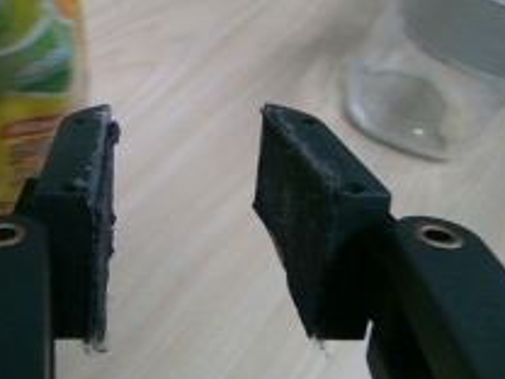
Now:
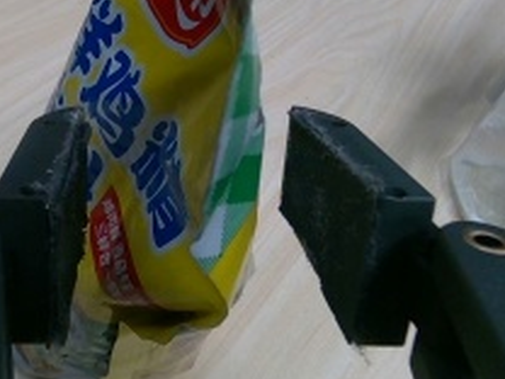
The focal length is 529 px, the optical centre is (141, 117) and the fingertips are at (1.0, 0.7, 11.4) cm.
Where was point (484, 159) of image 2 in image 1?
[377, 64]
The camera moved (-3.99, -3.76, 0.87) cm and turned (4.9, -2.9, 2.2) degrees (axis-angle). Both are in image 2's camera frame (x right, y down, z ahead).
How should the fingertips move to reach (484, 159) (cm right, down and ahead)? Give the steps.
Same point in image 1: (377, 64)
Lens distortion: small
Without the rotation = (377, 64) rotated by (-4.9, 2.9, -2.2) degrees = (407, 99)
Disparity in x = 407 - 484 = -77 px
Pixels from centre = 407 - 141 = 266 px
Depth = (focal length * move right - pixels from centre * move ahead) / disparity = (529 * (-3.99) - 266 * 0.87) / (-77) = (-2110.71 - 231.42) / (-77) = -2342.13 / (-77) = 30.4 cm
Right of the camera ~ 19.9 cm
Down from the camera ~ 2.4 cm
From the fingertips = (right, down, depth) - fingertips = (19.9, 2.4, 30.4) - (1.0, 0.7, 11.4) = (18.9, 1.7, 19.0) cm
If I closed now, would that point be between the fingertips? no
